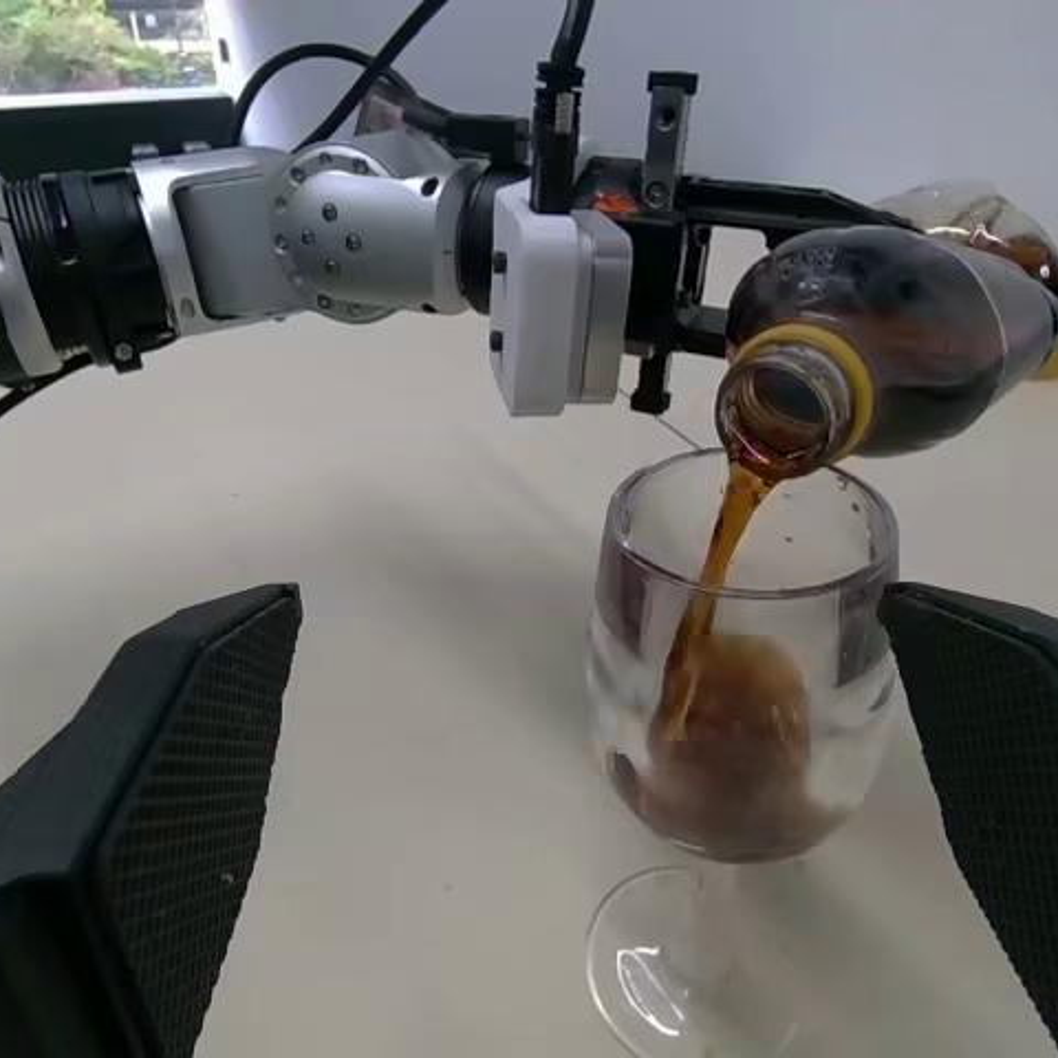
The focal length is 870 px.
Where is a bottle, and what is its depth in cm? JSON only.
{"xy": [823, 362], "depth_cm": 16.7}
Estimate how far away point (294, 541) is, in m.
0.442
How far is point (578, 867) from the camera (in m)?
0.303
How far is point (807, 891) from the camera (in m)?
0.295
